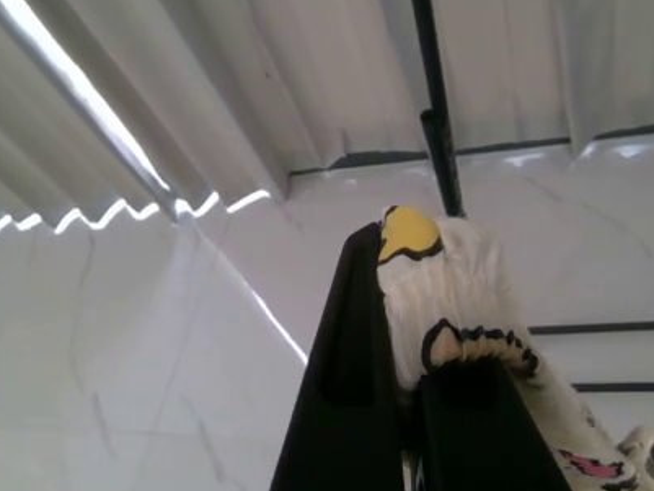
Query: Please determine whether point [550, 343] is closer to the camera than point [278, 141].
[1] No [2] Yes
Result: 2
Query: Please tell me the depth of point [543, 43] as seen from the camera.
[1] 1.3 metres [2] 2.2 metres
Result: 1
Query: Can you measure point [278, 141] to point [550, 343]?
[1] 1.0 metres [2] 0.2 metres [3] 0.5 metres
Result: 1
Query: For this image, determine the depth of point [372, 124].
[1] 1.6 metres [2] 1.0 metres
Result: 1
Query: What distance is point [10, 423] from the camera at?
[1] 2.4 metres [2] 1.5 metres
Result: 2
